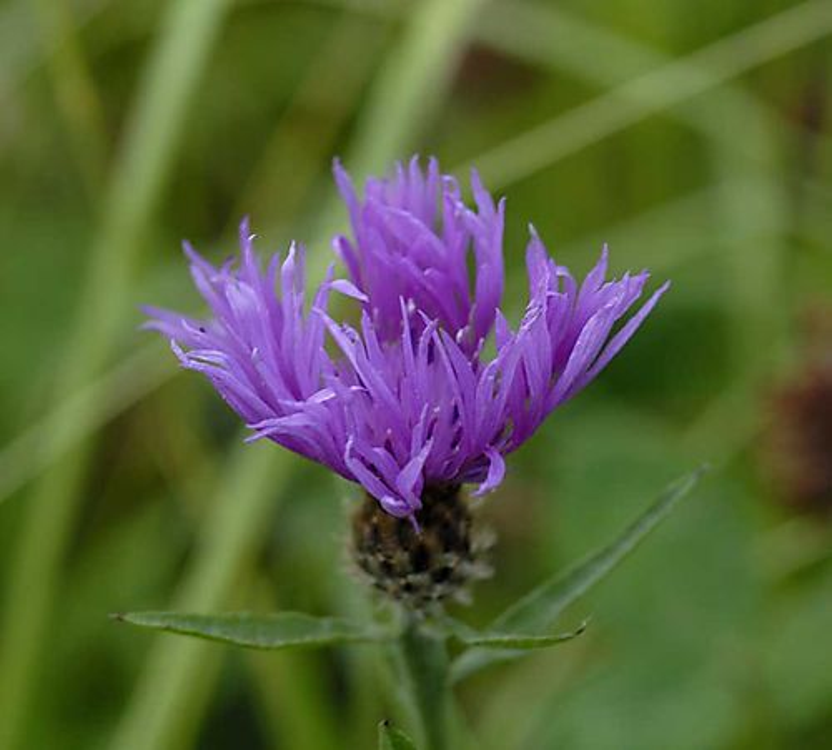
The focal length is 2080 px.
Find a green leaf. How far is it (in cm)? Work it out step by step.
Location: (257, 629)
Edge pixels: (113, 616), (386, 636)
Size in pixels = √((386 − 113)² + (636 − 616)²) = 274 px
Real size ≈ 2.2 cm
Depth = focal length × real size ÷ size in pixels = 2080 × 2.2 ÷ 274 = 16.7 cm
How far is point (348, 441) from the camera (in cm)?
15.9
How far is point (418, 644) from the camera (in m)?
0.176
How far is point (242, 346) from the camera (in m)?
0.165
